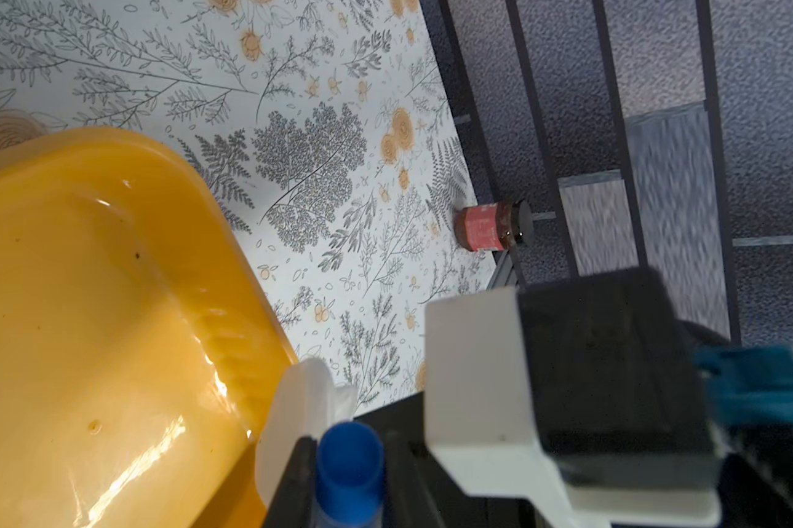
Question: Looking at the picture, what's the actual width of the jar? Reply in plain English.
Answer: Looks like 2.1 in.

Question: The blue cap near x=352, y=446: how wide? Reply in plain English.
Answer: Around 0.5 in across.

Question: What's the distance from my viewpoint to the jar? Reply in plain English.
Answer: The camera is 19.9 in from the jar.

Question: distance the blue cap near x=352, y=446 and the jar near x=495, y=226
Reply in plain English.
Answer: About 18.2 in, straight-line.

